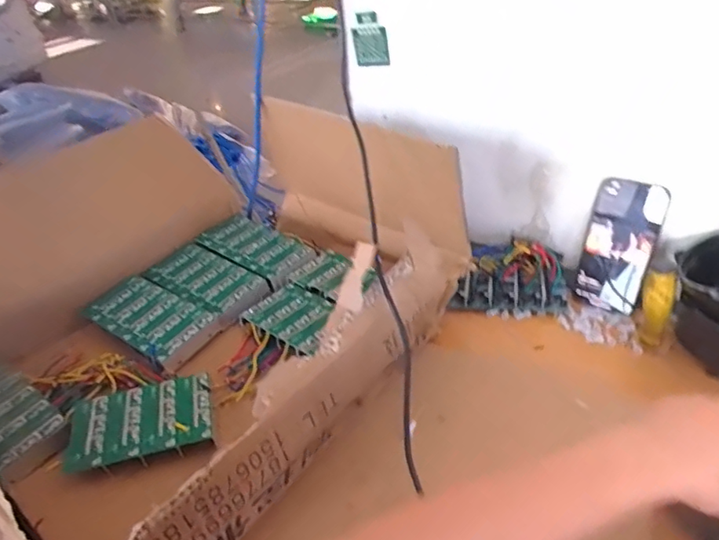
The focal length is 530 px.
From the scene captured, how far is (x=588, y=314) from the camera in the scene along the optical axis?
67.7 cm

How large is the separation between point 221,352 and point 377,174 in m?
0.271

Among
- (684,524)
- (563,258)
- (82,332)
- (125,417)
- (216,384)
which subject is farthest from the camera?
(563,258)

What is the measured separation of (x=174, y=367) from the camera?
0.589 metres

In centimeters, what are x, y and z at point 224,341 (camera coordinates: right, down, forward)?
(-15.7, 8.4, 62.1)

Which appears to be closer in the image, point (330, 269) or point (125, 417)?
point (125, 417)

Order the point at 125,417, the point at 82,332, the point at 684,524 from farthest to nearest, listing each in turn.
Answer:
the point at 82,332, the point at 125,417, the point at 684,524

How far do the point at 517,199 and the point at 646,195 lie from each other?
0.171 metres

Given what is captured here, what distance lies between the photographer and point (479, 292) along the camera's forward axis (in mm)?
714

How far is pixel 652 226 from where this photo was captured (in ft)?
2.083

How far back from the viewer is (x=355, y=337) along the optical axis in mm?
501

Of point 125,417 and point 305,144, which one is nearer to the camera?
point 125,417

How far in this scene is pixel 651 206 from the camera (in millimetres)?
633

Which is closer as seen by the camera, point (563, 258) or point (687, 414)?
point (687, 414)

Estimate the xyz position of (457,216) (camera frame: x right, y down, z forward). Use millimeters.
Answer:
(118, -65, 642)

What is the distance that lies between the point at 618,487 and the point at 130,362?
0.488 meters

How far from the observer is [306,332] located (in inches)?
23.25

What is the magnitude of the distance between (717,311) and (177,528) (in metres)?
0.528

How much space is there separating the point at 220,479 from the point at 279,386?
86 mm

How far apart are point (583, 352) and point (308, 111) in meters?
0.482

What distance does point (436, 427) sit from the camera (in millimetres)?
549

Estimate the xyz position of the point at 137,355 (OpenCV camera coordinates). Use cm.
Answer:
(-24.8, 9.5, 59.7)

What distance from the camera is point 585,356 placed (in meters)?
0.619
